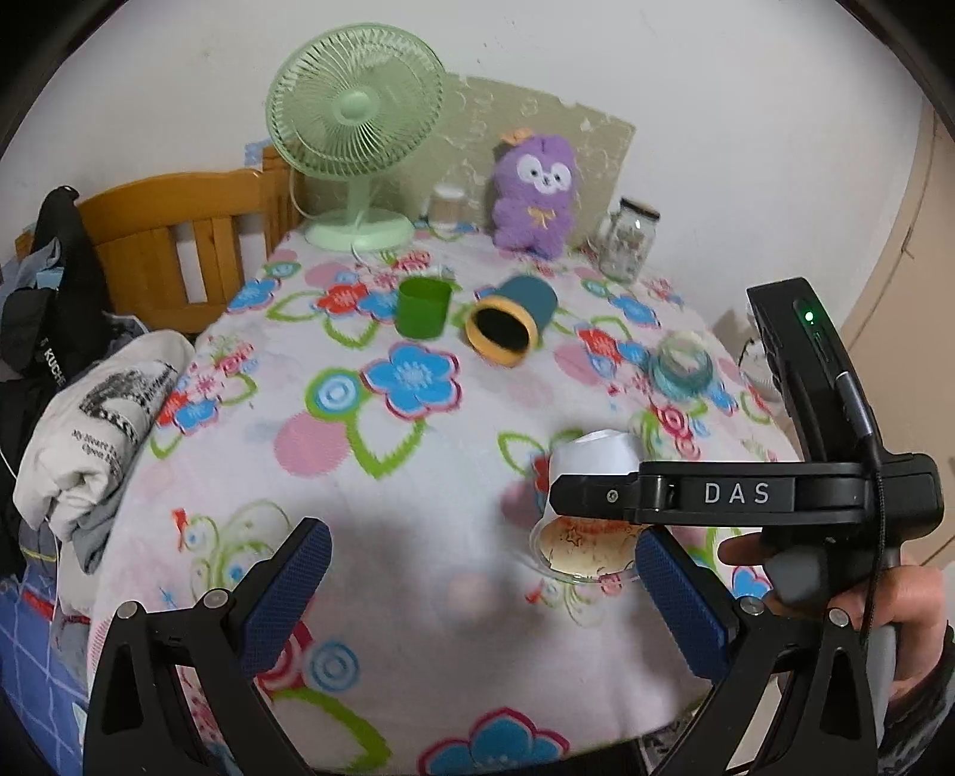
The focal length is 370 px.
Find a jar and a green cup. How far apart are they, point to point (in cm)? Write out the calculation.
Jar: pixel (627, 245), depth ≈ 52.8 cm
Green cup: pixel (422, 308), depth ≈ 32.0 cm
Difference in the image plane ≈ 34.9 cm
Depth difference = 52.8 − 32.0 = 20.8 cm
Total distance = √(difference in the image plane² + depth difference²) = √(34.9² + 20.8²) = 40.6 cm
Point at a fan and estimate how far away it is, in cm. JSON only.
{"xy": [356, 144], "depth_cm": 32.3}
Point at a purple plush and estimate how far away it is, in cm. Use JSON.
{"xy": [538, 197], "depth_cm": 50.0}
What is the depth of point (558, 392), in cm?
33.4
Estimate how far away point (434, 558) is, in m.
0.209
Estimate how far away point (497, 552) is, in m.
0.220
